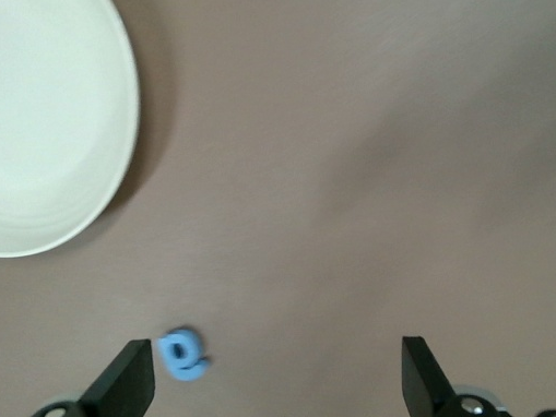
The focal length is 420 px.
Question: left shift needed to align gripper with the cream plate near (46, 102)? True or false?
Answer: True.

Question: Tell me the distance between the camera and the cream plate near (46, 102). Report lengths in mm.
Answer: That's 266 mm.

